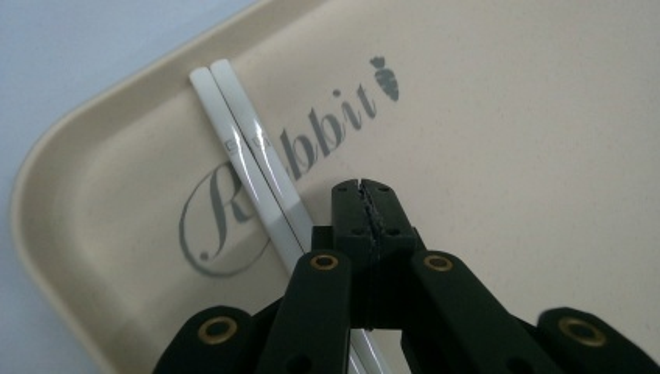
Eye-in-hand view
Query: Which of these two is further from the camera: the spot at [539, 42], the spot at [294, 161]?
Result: the spot at [539, 42]
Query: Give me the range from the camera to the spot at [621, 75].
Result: 6.1 inches
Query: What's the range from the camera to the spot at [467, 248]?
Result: 4.8 inches
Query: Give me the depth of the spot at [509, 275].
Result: 4.7 inches
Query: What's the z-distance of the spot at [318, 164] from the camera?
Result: 4.8 inches
